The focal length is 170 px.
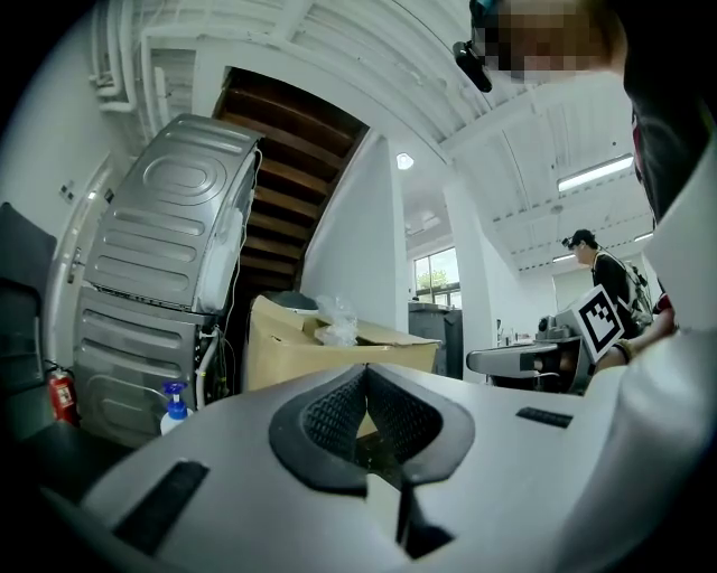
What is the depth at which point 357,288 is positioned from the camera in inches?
44.97

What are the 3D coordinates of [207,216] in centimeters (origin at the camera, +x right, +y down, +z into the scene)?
(-53.2, -23.5, 44.8)

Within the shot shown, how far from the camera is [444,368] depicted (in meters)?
1.184

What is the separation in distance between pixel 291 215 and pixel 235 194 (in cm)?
118.5

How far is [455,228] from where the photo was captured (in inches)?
59.55

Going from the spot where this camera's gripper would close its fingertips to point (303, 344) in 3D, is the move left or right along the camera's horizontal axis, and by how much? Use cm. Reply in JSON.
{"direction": "left", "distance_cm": 13.2}

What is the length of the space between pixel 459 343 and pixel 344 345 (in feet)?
4.622

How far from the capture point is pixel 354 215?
54.64 inches

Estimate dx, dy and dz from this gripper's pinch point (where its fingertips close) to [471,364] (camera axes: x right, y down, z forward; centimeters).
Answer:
(12.1, 4.1, 5.6)

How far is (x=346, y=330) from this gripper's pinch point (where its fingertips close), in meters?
0.422

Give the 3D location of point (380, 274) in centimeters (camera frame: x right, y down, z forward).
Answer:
(11.5, -5.3, 97.9)

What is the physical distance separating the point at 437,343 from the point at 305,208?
1.681m

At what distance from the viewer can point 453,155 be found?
1329 millimetres

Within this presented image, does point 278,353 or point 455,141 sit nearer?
point 278,353

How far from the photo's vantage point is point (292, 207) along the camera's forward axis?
1545mm

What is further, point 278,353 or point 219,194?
point 219,194

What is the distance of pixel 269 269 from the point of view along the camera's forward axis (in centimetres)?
192.8

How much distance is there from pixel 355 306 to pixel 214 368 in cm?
84.9

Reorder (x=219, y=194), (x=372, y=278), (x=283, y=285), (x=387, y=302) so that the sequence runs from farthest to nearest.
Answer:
(x=283, y=285) → (x=372, y=278) → (x=387, y=302) → (x=219, y=194)

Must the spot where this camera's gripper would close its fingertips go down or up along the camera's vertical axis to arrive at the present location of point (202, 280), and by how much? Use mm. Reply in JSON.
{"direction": "up", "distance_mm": 65}

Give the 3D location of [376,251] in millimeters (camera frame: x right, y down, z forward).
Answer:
(103, -204, 1043)

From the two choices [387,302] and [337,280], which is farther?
[337,280]

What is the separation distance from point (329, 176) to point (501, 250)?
12.649 ft

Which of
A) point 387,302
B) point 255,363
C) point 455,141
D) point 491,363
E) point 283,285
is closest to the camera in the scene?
point 491,363

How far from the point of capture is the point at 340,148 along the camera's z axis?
1322 mm

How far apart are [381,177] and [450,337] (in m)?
1.482

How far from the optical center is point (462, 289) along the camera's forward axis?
1374 millimetres
